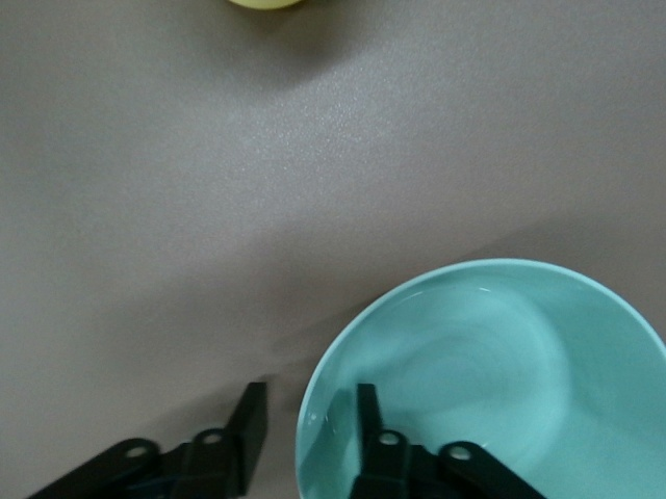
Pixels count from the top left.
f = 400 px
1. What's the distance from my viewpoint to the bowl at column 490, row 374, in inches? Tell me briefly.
The camera sees the bowl at column 490, row 374 at a depth of 6.3 in.
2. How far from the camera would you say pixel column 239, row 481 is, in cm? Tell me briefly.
Pixel column 239, row 481 has a depth from the camera of 12.4 cm.
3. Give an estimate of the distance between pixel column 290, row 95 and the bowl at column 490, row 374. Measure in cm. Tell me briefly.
Pixel column 290, row 95 and the bowl at column 490, row 374 are 13.2 cm apart.
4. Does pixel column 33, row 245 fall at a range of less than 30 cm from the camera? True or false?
true
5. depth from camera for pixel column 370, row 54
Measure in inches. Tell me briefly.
Measured from the camera, pixel column 370, row 54 is 5.8 in away.
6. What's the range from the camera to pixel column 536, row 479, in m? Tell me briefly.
The z-distance from the camera to pixel column 536, row 479 is 0.157 m.
